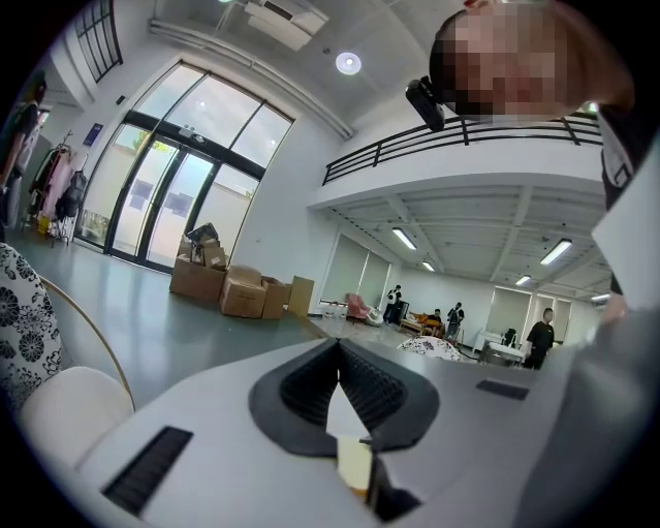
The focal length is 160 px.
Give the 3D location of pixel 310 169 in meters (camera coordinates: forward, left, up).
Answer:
(3.415, 0.479, 2.269)

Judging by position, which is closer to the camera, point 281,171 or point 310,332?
point 310,332

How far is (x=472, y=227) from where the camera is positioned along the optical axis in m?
2.332

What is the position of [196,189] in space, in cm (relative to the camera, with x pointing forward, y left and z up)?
(224.4, 250.1, 139.0)

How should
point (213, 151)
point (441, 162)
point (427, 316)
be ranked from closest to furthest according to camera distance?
point (441, 162) < point (213, 151) < point (427, 316)

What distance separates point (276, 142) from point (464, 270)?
6998 mm

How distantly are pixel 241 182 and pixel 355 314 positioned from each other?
14.960 ft

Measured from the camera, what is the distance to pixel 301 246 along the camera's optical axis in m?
3.564

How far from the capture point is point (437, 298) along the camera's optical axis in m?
5.547

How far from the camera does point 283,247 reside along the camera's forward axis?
3.303m

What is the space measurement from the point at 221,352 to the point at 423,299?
6.922 m

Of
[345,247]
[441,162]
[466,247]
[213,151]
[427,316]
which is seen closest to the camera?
[441,162]

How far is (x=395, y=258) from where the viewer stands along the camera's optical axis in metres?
6.260

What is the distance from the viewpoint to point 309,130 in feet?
10.588

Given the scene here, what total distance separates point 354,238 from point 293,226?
2027 mm

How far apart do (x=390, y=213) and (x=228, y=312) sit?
339.9cm

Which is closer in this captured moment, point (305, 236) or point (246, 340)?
point (246, 340)

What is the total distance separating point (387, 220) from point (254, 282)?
3089mm

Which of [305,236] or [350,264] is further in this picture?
[350,264]

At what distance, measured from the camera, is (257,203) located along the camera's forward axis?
2.866 meters

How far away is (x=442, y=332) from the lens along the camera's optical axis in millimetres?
4753

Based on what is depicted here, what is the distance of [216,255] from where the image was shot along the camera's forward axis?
2.111 metres

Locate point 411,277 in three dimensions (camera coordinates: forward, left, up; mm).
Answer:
(6555, -3685, -612)
